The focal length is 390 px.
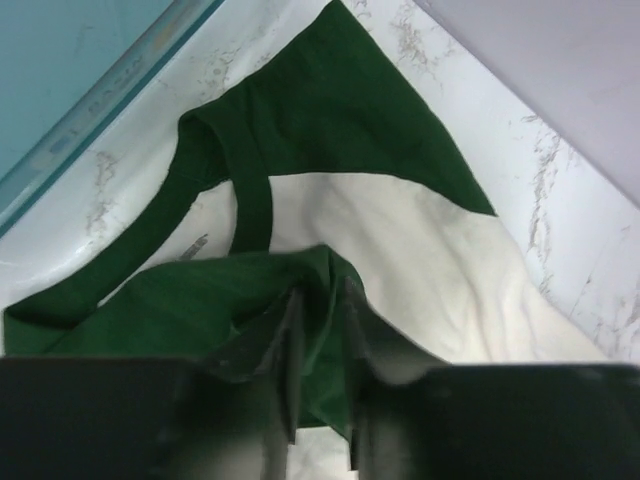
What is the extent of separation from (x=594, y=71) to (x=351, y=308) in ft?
0.937

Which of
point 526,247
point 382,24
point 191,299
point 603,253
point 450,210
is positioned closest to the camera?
point 191,299

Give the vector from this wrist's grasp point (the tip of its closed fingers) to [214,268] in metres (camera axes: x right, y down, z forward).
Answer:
(-0.063, -0.003, 0.079)

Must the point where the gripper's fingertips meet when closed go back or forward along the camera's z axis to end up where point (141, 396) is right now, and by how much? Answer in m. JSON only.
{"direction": "back", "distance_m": 0.113}

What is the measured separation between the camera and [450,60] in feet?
1.032

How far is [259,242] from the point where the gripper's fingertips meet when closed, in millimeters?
132

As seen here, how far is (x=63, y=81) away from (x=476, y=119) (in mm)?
299

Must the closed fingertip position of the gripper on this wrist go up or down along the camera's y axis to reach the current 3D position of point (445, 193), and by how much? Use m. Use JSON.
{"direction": "up", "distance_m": 0.050}

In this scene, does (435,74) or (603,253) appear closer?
(435,74)

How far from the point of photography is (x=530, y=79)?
12.40 inches

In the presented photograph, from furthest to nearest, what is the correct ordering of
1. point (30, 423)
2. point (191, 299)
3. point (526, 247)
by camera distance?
1. point (526, 247)
2. point (191, 299)
3. point (30, 423)

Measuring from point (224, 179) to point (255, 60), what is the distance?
0.087 metres

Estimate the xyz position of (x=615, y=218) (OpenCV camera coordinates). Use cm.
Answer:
(27.6, -2.2, 36.9)

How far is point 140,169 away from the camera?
0.253 meters

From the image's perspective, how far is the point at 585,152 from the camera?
0.355 meters

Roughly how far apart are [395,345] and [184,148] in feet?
0.715

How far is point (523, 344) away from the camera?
12.81 inches

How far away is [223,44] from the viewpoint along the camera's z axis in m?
0.265

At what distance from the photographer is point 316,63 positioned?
0.241 meters

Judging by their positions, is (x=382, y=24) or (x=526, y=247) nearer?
(x=382, y=24)

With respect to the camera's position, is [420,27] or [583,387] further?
[420,27]

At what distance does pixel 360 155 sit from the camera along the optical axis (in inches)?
10.26

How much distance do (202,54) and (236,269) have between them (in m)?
0.151

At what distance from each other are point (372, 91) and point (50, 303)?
0.771ft

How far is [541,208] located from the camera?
1.129 ft

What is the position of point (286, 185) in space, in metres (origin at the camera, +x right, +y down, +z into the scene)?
(-0.028, -0.040, 0.279)

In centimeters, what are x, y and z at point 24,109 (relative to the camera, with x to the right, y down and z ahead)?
(-18.2, -8.0, 23.4)
